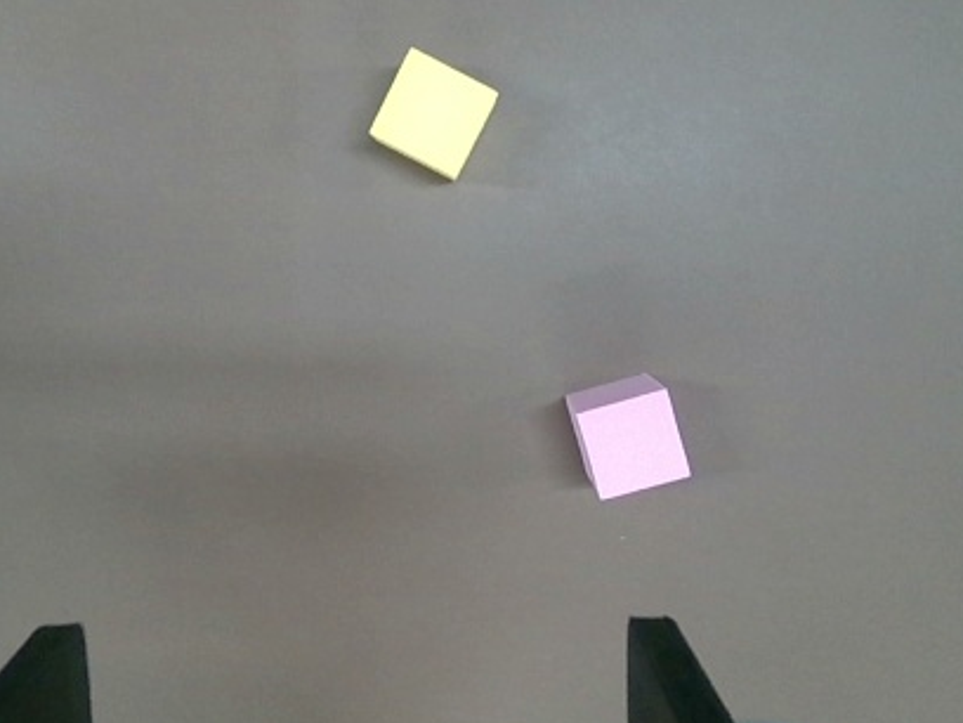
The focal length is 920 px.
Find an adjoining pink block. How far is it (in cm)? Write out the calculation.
Position in the image: (626, 419)
Edge pixels: (581, 449), (676, 422)
Size in the image = √((676 - 581)² + (449 - 422)²) = 99 px
Physical size ≈ 6.3 cm
Distance from the camera = focal length × physical size / size in the image = 920 × 6.3 / 99 = 58.5 cm
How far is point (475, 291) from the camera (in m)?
0.641
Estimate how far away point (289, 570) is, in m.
0.667
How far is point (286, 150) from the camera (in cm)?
63.9
